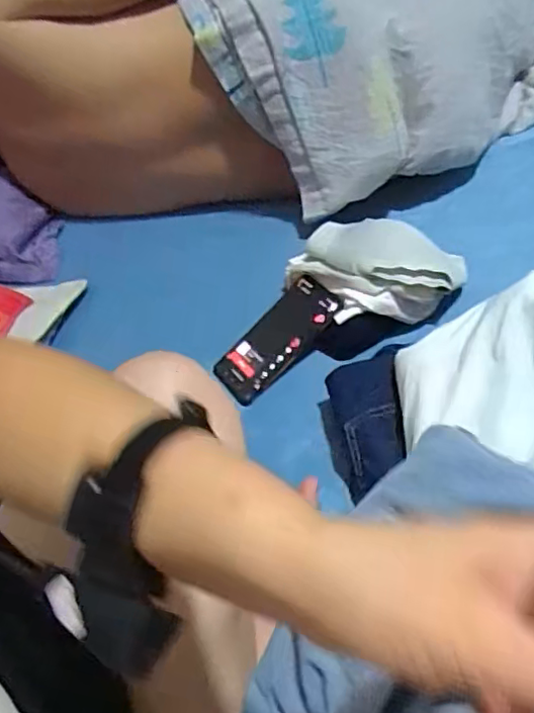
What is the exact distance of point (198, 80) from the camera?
2.746 feet

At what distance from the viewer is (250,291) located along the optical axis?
894 mm

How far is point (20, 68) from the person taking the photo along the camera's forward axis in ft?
2.94

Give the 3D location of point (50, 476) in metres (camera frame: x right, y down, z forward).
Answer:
(-0.100, 0.055, 0.282)

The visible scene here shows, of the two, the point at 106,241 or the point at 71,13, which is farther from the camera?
the point at 106,241

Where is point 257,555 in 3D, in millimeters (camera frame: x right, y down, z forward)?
(-4, 75, 230)

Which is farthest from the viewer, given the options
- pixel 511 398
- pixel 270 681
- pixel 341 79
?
pixel 341 79

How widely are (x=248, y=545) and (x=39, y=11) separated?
868 millimetres

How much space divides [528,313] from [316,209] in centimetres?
41.2

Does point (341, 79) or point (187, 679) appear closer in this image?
point (187, 679)

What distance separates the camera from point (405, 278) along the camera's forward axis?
690 mm

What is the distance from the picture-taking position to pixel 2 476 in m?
0.29

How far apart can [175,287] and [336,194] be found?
0.29 meters

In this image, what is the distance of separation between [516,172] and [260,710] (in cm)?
81.2

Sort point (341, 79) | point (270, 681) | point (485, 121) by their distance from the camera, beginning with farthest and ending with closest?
point (485, 121)
point (341, 79)
point (270, 681)

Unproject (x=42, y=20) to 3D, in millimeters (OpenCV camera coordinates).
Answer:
(-312, -468, 835)

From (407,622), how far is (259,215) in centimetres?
81.6

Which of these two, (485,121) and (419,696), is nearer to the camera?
(419,696)

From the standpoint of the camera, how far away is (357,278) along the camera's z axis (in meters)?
0.71

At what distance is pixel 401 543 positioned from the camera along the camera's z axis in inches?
8.66

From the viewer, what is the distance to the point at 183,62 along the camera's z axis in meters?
0.83

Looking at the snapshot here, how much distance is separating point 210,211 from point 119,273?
0.18m

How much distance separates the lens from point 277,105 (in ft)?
2.59
